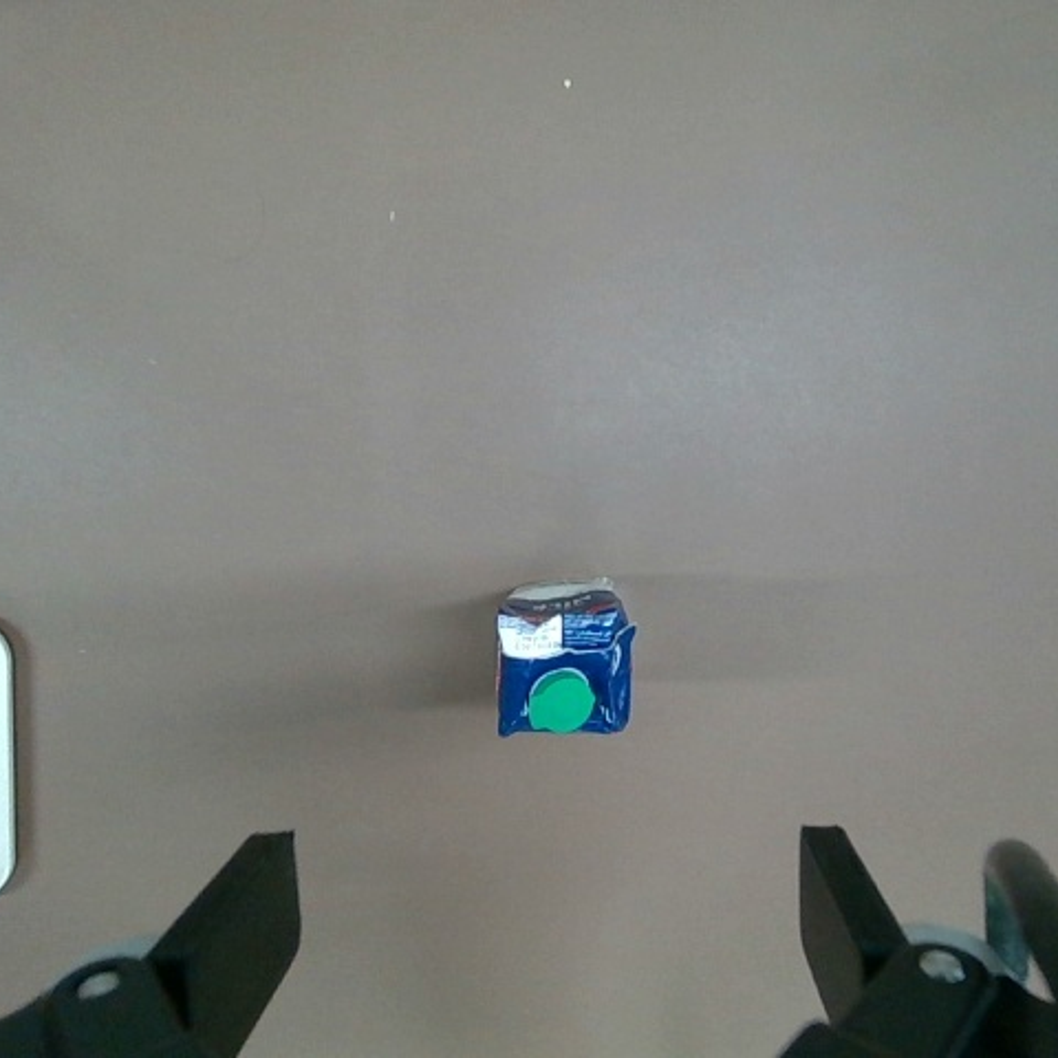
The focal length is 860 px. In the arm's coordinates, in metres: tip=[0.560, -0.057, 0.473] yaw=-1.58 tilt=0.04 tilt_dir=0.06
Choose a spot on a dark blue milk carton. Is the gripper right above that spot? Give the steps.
Dark blue milk carton: at (563, 629)
Going straight down, the gripper lands at: (585, 563)
Error right in the image ≈ -0.009 m
Error up in the image ≈ -0.012 m
Image right, in the arm's axes = (cos(yaw), sin(yaw)) = (cos(-1.58), sin(-1.58)) = (-0.009, -1.000)
Image up, in the arm's axes = (-sin(yaw), cos(yaw)) = (1.000, -0.009)
Move = error right × image right + error up × image up = -0.009 × (-0.009, -1.000) + (-0.012) × (1.000, -0.009) = (-0.012, 0.009) m
Target = tip + move = (0.560, -0.057) + (-0.012, 0.009) = (0.548, -0.048) m
Distance to move = √((-0.012)² + 0.009²) = 0.015 m
Lined up (within 0.02 m)? 0.015 < 0.02, so yes
